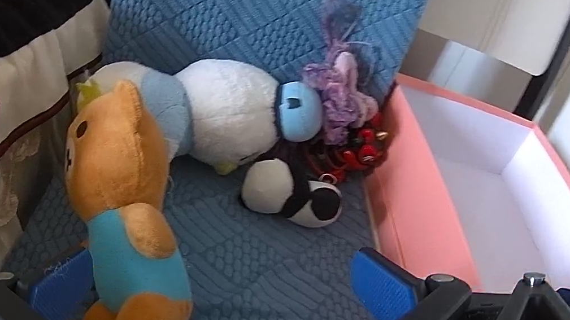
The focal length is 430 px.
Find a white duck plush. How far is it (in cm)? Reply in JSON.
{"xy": [222, 113], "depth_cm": 44.0}
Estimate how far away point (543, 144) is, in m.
0.571
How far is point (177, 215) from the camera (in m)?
0.443
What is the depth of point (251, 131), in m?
0.457
